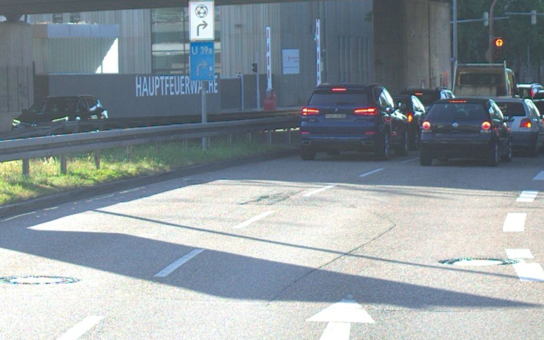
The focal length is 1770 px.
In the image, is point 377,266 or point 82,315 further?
point 377,266

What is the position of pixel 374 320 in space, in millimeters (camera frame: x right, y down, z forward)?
(732, 1065, 12683)

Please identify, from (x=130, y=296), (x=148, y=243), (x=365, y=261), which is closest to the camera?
(x=130, y=296)

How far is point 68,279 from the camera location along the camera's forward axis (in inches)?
596

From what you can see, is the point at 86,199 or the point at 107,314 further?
the point at 86,199

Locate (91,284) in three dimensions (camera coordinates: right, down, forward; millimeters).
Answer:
(-1498, 953, 14716)

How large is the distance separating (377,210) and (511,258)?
640 cm

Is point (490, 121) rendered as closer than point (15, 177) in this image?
No

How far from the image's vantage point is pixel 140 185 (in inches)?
1146

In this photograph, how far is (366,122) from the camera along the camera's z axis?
129 feet

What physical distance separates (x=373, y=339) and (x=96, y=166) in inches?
722

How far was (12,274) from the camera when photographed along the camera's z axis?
51.1ft

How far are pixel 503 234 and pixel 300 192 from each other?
721cm

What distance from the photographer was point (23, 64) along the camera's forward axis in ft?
253

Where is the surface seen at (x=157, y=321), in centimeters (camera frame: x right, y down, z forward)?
(-80, 105, 1235)

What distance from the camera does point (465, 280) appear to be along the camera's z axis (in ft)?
51.1

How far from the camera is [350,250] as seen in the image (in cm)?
1858

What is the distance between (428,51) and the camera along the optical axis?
6498 cm

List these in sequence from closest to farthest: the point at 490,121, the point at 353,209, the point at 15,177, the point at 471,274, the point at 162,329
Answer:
the point at 162,329, the point at 471,274, the point at 353,209, the point at 15,177, the point at 490,121

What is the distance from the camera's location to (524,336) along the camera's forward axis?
11.8m

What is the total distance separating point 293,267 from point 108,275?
191 centimetres

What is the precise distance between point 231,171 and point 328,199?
7.19m

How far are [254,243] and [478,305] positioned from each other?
5.50 m
